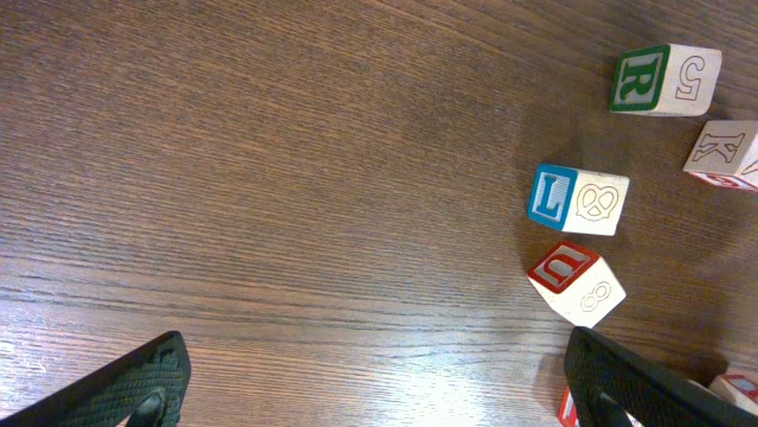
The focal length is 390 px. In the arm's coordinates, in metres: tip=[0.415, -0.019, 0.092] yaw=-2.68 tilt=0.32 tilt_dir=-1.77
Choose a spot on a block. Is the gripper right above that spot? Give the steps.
Block: pixel (667, 72)
Where the gripper would land: (337, 242)
Error right in the image ≈ 0.150 m
Error up in the image ≈ 0.083 m
Image right, in the arm's axes = (cos(yaw), sin(yaw)) = (cos(-2.68), sin(-2.68)) = (-0.895, -0.445)
Image up, in the arm's axes = (-sin(yaw), cos(yaw)) = (0.445, -0.895)
Move = error right × image right + error up × image up = 0.150 × (-0.895, -0.445) + 0.083 × (0.445, -0.895) = (-0.097, -0.141) m
Target = tip + move = (0.415, -0.019) + (-0.097, -0.141) = (0.318, -0.160) m
Distance to move = √((-0.097)² + (-0.141)²) = 0.171 m
Lined up (within 0.02 m)? 0.171 ≥ 0.02, so no
